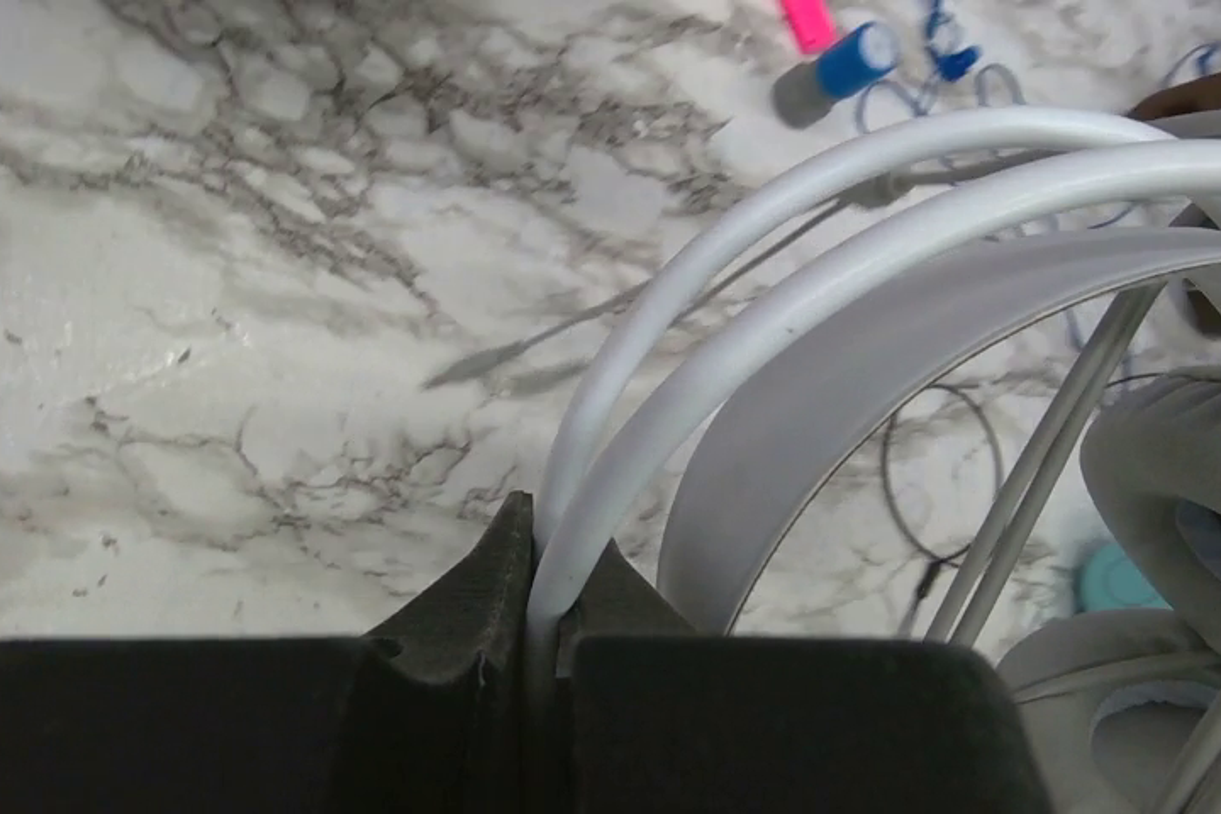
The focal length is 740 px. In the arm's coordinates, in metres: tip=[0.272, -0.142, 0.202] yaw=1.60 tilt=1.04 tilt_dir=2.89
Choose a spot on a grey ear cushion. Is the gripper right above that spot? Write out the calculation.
Grey ear cushion: at (1196, 441)
Spot straight below the gripper: (387, 500)
Error right in the picture: about 0.100 m
Error up in the picture: about 0.012 m
Picture right, in the arm's axes = (cos(yaw), sin(yaw)) = (cos(1.60), sin(1.60)) = (-0.029, 1.000)
Picture up, in the arm's axes = (-sin(yaw), cos(yaw)) = (-1.000, -0.029)
Move = error right * picture right + error up * picture up = 0.100 * (-0.029, 1.000) + 0.012 * (-1.000, -0.029) = (-0.015, 0.100) m
Goal = tip + move = (0.272, -0.142) + (-0.015, 0.100) = (0.257, -0.042) m
Length of the move = sqrt((-0.015)^2 + 0.100^2) = 0.101 m
Lined up (within 0.02 m)? 0.101 >= 0.02, so no
